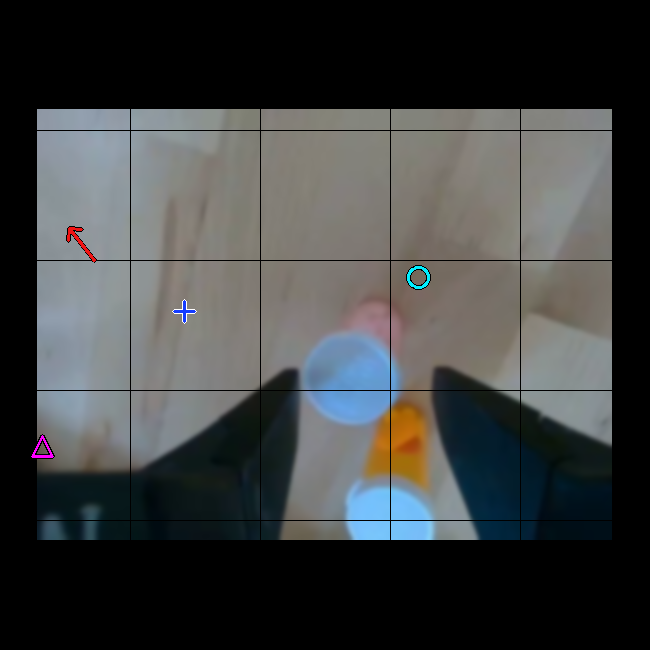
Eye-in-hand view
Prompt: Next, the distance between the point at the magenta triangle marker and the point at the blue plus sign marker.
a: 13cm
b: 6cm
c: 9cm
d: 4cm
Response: a

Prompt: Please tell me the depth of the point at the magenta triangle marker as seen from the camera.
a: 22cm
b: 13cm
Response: a

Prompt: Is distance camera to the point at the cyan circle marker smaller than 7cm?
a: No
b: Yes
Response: a

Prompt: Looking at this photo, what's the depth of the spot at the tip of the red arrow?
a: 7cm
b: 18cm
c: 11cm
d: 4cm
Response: b

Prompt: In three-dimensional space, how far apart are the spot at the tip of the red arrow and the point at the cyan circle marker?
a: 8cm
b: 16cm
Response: b

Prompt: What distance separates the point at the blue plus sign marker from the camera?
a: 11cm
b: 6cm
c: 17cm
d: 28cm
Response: c

